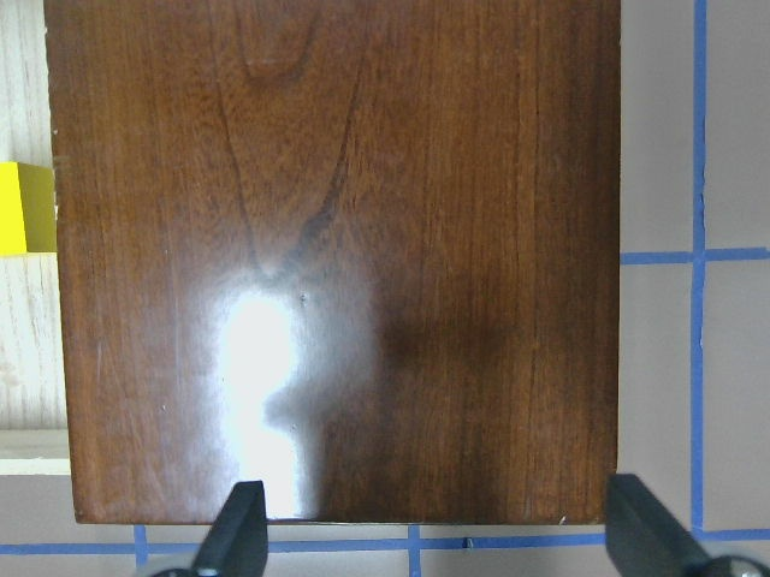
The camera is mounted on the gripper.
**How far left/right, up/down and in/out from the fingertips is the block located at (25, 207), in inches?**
Left: 8.3 inches, up: 3.4 inches, forward: 6.0 inches

